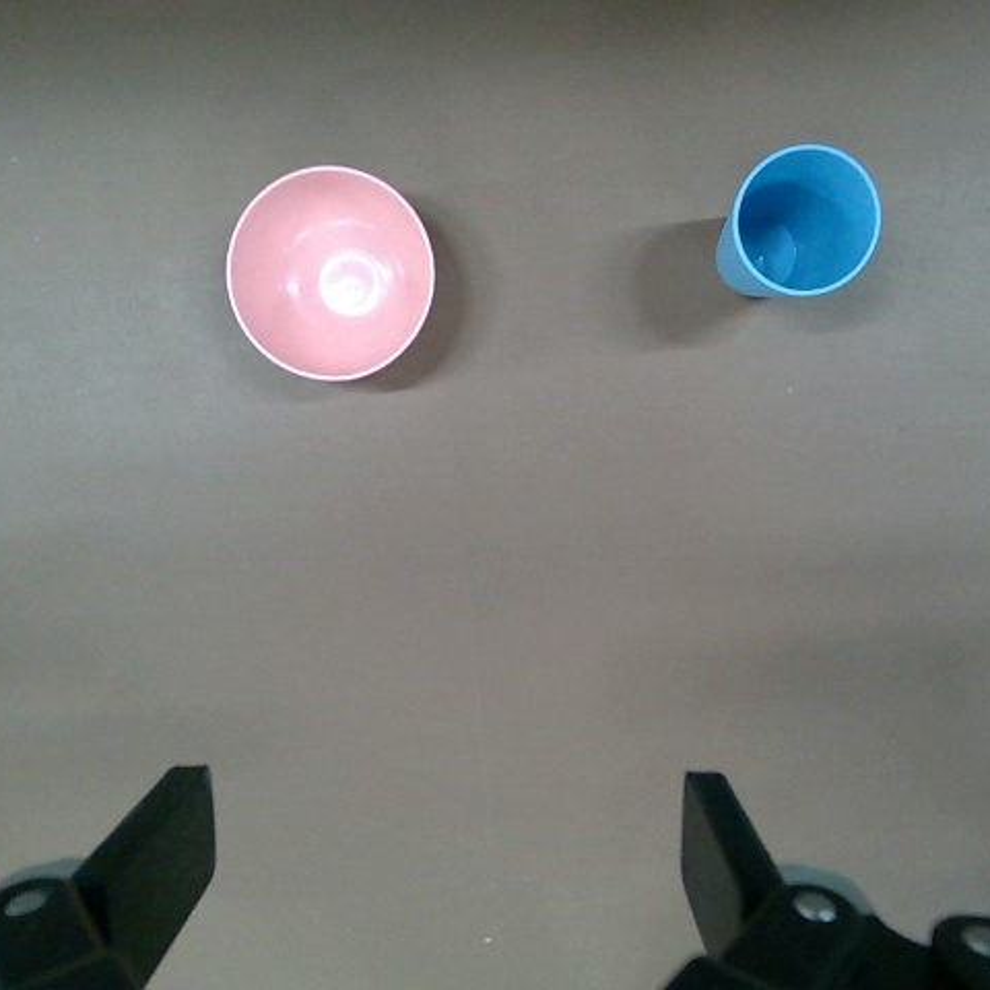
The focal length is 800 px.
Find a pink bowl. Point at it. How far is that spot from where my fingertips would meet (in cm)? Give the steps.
Where the fingertips would meet: at (455, 788), depth ≈ 16.4 cm
Pink bowl: at (331, 258), depth ≈ 54.9 cm
Forward = object depth - fingertip depth = 54.9 - 16.4 = 38.5 cm
Right of the fingertips ≈ -11.1 cm
Down from the fingertips ≈ -22.5 cm
Total distance = √(forward² + right² + down²) = √(38.5² + (-11.1)² + (-22.5)²) = 46.0 cm
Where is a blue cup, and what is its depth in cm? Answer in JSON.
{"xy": [803, 225], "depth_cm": 52.5}
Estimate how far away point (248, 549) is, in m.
0.587
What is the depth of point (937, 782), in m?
0.586
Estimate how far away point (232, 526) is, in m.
0.585
